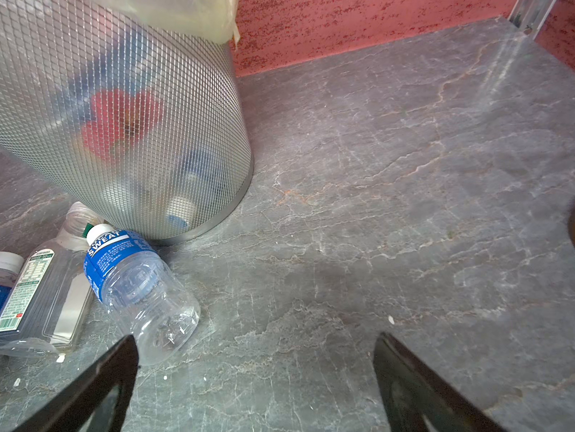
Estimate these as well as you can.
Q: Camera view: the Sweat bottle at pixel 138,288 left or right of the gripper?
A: left
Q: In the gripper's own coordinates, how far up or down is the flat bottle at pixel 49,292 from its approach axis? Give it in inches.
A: down 3.5
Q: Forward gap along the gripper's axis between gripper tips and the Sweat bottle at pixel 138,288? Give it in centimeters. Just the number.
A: 9.7
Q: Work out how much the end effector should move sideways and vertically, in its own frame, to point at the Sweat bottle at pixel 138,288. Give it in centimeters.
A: left 9.5; down 6.2
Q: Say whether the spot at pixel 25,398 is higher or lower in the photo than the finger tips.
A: lower
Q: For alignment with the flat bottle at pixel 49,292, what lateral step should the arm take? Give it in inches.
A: left 7.9
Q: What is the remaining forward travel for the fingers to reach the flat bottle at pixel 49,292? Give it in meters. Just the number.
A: 0.121
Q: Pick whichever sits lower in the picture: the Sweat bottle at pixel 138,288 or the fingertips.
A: the fingertips
